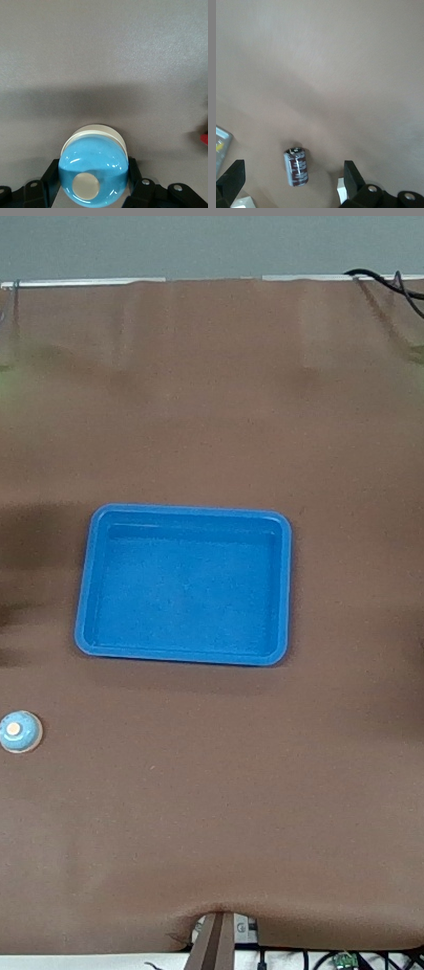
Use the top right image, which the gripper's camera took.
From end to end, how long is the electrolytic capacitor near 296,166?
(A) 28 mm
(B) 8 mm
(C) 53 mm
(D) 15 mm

C

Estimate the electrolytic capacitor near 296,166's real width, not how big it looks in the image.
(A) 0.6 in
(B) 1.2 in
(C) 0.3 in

B

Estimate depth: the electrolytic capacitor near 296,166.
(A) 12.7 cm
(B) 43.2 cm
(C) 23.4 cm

C

